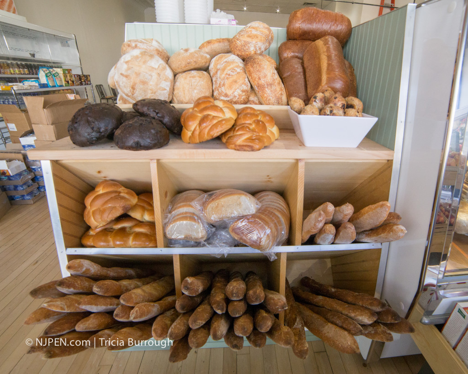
The distance from the plastic-wrapped bread loaf at (264, 223) to the baguette at (103, 271) is 27.9 inches.
The depth at the plastic-wrapped bread loaf at (264, 223) is 44.1 inches.
The point at (411, 172) and the point at (136, 60) differ in depth, and the closer of them is the point at (411, 172).
Depth-wise, the baguette at (103, 271) exceeds the point at (423, 156) by 8.0 inches.
